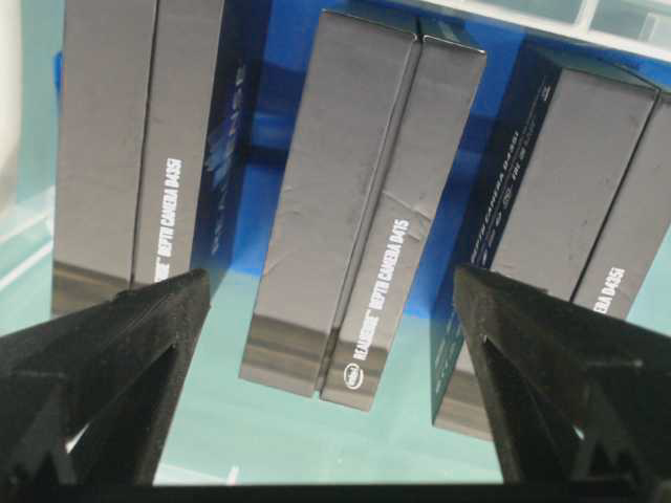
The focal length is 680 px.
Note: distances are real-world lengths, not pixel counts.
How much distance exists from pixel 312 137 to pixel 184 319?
0.106 meters

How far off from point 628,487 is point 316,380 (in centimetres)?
19.5

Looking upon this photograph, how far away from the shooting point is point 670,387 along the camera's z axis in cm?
8.4

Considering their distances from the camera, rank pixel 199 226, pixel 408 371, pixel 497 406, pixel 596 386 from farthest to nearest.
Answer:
pixel 408 371 → pixel 199 226 → pixel 497 406 → pixel 596 386

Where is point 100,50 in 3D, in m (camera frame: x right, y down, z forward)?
(-0.077, -0.070, 0.226)

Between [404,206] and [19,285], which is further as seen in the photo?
[19,285]

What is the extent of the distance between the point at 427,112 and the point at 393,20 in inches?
1.46

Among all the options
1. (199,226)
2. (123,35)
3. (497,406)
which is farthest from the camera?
(199,226)

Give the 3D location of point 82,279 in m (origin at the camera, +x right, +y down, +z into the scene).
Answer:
(-0.096, 0.007, 0.261)

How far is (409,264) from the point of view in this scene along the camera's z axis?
0.247 meters

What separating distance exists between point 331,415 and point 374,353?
5.35 inches

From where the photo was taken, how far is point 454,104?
0.734 ft

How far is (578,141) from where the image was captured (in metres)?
0.223

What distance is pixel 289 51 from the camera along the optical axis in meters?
0.303

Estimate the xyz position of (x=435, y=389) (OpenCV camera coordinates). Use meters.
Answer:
(0.043, 0.053, 0.282)

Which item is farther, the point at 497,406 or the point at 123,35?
the point at 123,35

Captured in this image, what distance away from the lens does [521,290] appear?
129 millimetres

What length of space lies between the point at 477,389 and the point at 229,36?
159mm

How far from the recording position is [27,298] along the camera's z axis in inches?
13.14

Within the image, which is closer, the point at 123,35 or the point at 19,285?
the point at 123,35

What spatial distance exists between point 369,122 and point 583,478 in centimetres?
15.0

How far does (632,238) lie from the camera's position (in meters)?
0.233

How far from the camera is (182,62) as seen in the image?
22.6 centimetres
